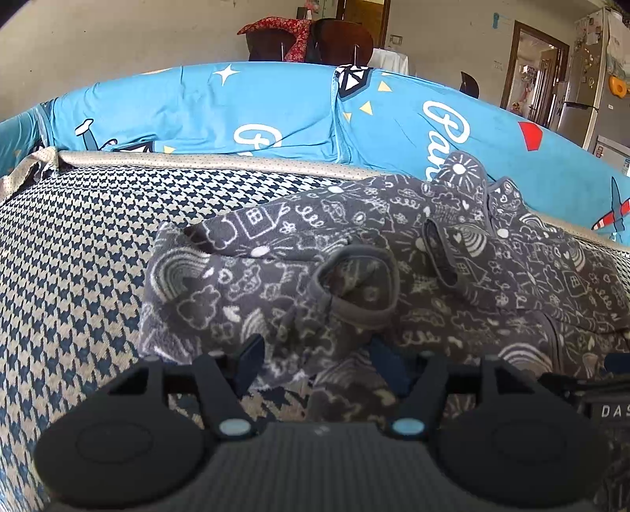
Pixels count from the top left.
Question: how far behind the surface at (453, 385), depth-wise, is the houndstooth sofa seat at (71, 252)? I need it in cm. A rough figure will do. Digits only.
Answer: 15

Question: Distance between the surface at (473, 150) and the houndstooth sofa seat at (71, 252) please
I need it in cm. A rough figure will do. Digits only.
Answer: 57

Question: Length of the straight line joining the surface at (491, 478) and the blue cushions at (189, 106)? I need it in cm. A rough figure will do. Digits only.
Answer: 54

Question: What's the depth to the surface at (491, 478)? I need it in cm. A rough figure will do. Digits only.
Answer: 4

